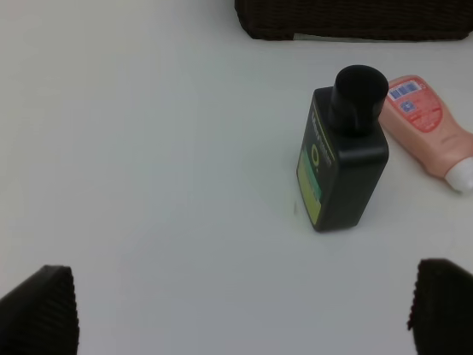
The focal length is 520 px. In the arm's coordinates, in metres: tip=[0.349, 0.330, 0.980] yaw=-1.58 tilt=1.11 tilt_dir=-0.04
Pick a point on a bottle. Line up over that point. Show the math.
Bottle: pixel (343, 156)
Spot straight below the gripper: below the image
Offset right in the image ≈ 0.080 m
Offset up in the image ≈ 0.153 m
Image right, in the arm's axes = (cos(yaw), sin(yaw)) = (cos(-1.58), sin(-1.58)) = (-0.009, -1.000)
Image up, in the arm's axes = (-sin(yaw), cos(yaw)) = (1.000, -0.009)
Move = offset right × image right + offset up × image up = 0.080 × (-0.009, -1.000) + 0.153 × (1.000, -0.009) = (0.152, -0.081) m
Target = tip + move = (0.349, 0.330) + (0.152, -0.081) = (0.501, 0.249) m
Length of the move = √(0.152² + (-0.081)²) = 0.172 m
Lined up already (within 0.02 m)? 0.172 ≥ 0.02, so no
